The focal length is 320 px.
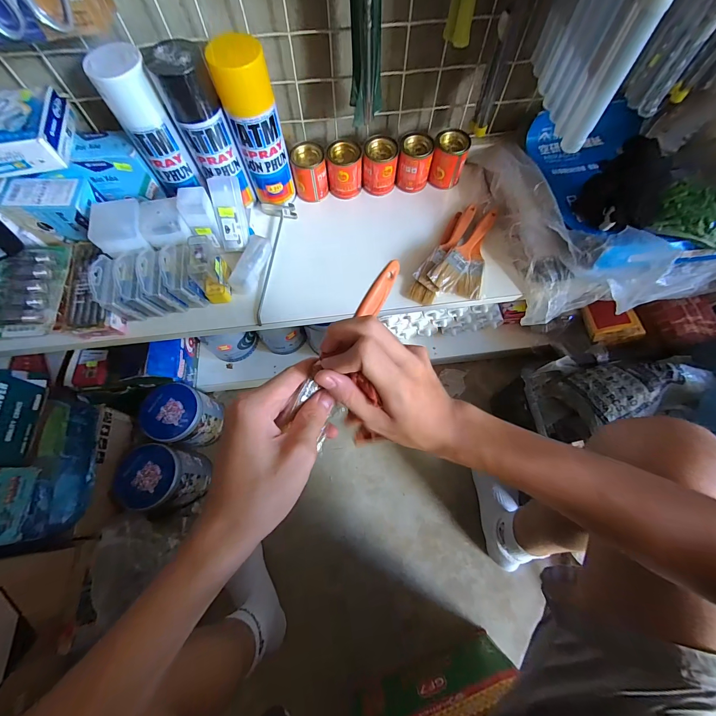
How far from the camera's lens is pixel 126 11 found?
37.9 cm

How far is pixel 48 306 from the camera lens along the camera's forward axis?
426 mm

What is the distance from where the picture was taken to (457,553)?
0.67m

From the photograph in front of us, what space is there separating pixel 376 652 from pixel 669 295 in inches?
30.42

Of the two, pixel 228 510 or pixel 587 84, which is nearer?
pixel 228 510

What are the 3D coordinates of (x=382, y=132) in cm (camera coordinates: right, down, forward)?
(4.3, -38.8, 54.3)

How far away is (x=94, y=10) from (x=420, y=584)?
966 mm

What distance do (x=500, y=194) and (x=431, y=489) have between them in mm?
596

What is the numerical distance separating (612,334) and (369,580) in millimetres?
702

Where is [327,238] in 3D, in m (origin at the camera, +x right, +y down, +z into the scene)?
(-0.056, -0.221, 0.582)

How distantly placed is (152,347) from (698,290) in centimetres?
94.6

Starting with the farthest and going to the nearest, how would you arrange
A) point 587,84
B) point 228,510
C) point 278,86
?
1. point 278,86
2. point 587,84
3. point 228,510

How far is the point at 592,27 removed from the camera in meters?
0.31

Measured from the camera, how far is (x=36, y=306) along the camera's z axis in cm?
41.7

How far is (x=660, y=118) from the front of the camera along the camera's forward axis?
487mm

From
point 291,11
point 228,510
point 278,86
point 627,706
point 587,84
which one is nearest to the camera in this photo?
point 228,510

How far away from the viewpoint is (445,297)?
0.47 metres

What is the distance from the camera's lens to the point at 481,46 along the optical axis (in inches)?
17.19

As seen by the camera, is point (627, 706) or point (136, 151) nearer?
point (627, 706)

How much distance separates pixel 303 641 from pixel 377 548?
20.2 cm

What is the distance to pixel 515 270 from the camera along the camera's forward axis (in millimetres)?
488

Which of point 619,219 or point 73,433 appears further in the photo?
point 73,433

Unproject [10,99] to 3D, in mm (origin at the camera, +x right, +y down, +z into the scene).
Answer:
(-457, -339, 414)
